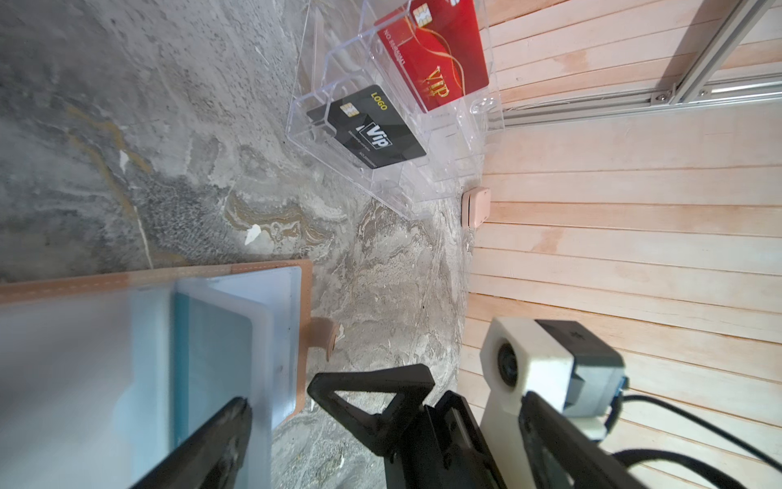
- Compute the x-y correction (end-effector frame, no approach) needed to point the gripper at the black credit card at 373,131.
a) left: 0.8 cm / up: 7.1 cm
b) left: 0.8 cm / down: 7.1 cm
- a
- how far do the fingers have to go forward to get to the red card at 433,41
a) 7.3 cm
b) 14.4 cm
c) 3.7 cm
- b
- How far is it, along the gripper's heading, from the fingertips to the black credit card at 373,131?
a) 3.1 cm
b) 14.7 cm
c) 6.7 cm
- b
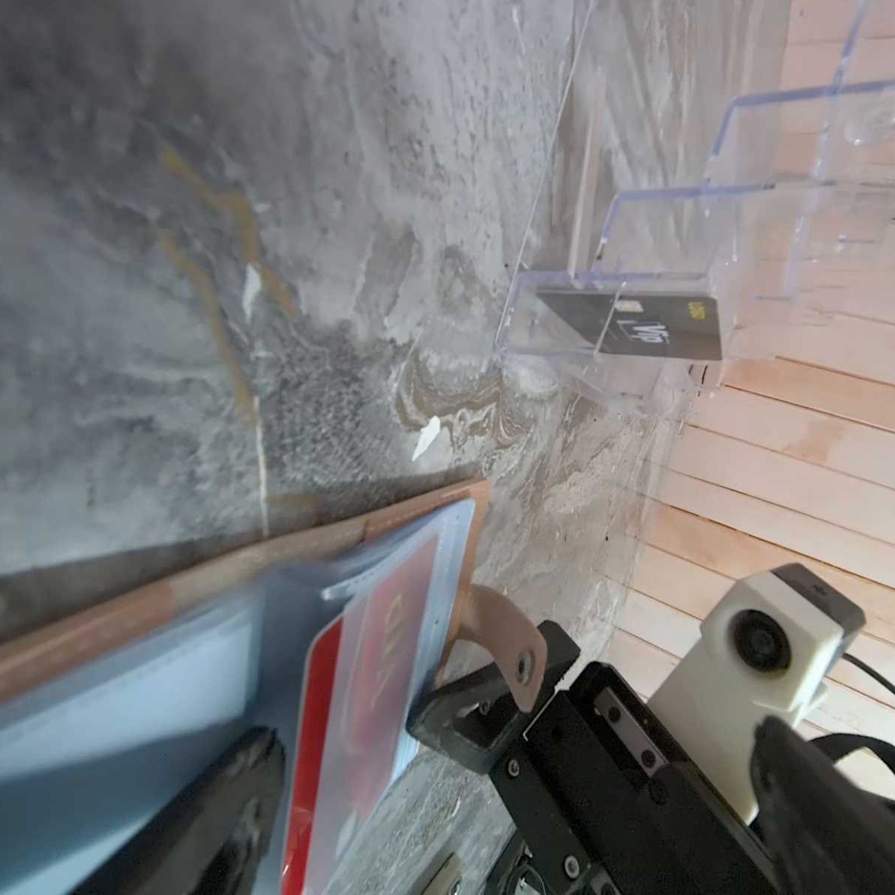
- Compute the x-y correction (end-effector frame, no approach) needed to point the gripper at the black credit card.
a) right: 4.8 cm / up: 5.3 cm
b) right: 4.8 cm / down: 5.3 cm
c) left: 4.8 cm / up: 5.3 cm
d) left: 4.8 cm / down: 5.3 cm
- a
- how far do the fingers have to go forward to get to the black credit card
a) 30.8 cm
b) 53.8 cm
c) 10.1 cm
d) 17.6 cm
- c
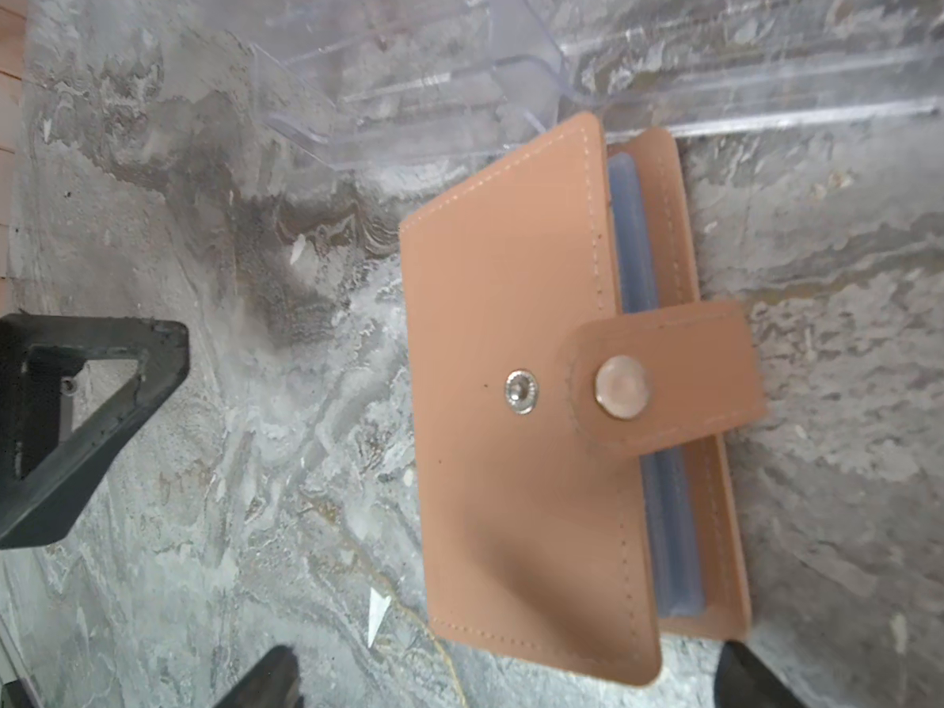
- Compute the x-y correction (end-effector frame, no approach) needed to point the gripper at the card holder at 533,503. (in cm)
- Right: 0.4 cm / up: 1.3 cm.
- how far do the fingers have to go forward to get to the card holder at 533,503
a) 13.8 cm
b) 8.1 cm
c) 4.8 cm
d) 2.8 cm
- d
